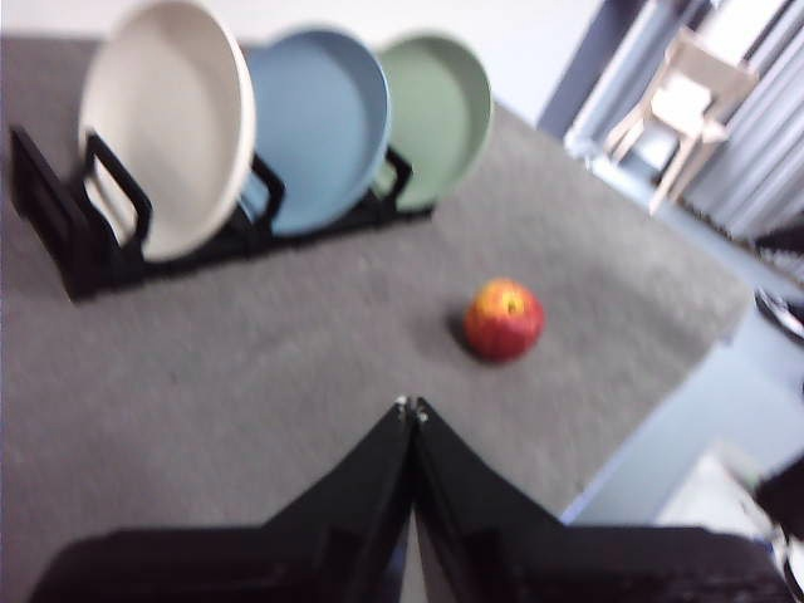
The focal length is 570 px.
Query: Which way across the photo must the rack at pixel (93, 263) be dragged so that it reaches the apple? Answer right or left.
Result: right
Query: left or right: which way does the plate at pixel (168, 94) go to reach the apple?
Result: right
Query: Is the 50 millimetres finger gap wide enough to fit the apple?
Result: no
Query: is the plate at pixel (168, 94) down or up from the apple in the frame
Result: up
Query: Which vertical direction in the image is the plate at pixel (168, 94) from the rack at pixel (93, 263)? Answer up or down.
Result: up
